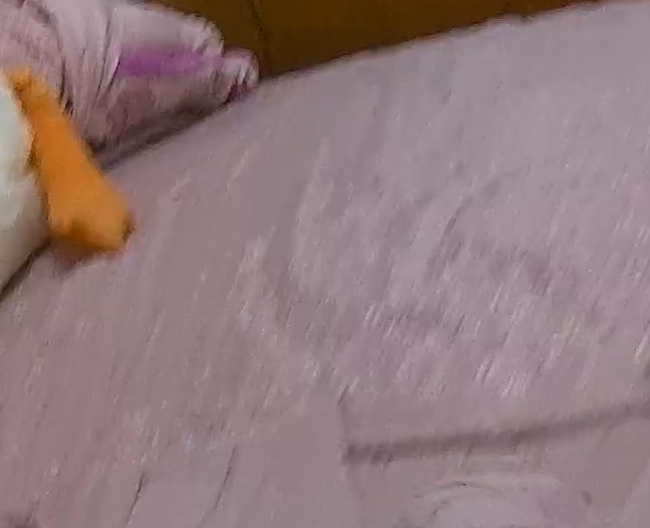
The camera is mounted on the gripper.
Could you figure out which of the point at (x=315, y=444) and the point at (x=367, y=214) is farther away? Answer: the point at (x=367, y=214)
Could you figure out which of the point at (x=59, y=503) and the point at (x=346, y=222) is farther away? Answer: the point at (x=346, y=222)
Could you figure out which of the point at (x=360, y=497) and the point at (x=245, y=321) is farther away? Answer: the point at (x=245, y=321)
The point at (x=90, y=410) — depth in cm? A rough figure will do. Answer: 42 cm
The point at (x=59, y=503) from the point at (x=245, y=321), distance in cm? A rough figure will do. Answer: 16 cm
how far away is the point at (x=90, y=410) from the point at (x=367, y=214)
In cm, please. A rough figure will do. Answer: 24 cm
